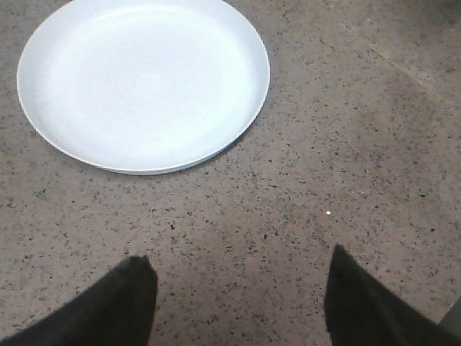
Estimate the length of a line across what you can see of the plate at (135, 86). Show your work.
Physical size ≈ 18.1 cm
Edges: (17, 86), (268, 86)
Size in the image = 268 - 17 = 251 px
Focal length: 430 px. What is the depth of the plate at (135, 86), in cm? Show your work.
Distance from the camera = focal length × physical size / size in the image = 430 × 18.1 / 251 = 31.0 cm
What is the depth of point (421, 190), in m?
0.309
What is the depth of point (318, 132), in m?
0.328
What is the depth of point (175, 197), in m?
0.295
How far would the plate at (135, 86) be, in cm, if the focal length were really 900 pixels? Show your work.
Distance from the camera = focal length × physical size / size in the image = 900 × 18.1 / 251 = 64.9 cm
